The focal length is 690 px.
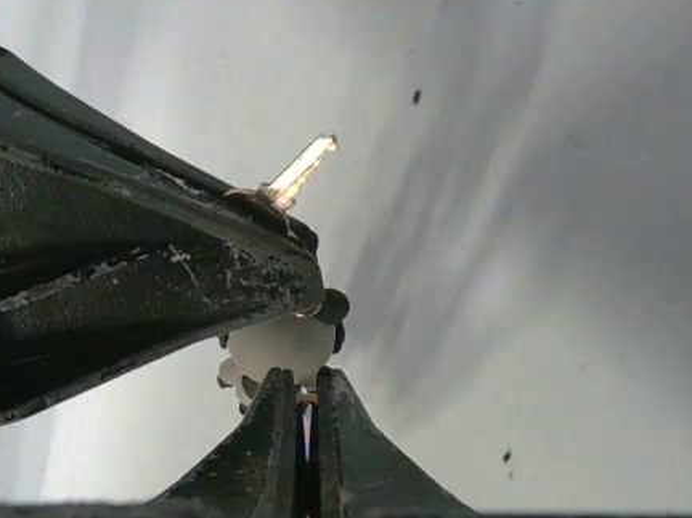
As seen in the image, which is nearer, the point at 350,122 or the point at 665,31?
the point at 665,31

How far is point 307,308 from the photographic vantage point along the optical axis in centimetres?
15.0

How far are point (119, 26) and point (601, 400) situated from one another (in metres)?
0.29

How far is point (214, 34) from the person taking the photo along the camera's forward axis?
0.27 metres

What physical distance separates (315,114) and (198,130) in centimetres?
7.3

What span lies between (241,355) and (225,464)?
0.238 feet

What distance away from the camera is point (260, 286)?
5.64 inches

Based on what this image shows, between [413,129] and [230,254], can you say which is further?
[413,129]

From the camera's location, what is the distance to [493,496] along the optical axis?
6.28 inches

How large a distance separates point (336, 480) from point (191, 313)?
0.07 m

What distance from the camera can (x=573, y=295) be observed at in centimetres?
14.9

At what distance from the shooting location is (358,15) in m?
0.21

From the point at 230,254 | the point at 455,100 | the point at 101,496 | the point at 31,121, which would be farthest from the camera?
the point at 101,496

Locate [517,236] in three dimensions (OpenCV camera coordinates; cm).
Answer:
(3.9, -0.5, 16.1)

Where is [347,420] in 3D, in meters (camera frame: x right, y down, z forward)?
(0.000, 0.025, 0.107)

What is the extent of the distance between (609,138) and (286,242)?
0.07 metres

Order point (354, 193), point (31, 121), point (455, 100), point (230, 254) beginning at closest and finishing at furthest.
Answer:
point (31, 121)
point (230, 254)
point (455, 100)
point (354, 193)

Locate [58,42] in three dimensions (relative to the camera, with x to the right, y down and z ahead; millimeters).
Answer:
(-167, -125, 400)

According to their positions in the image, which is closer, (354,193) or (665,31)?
(665,31)

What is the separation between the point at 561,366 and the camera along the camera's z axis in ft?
0.49

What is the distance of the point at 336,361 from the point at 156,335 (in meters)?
0.07

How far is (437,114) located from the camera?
0.18 meters

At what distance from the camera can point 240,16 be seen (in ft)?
0.84
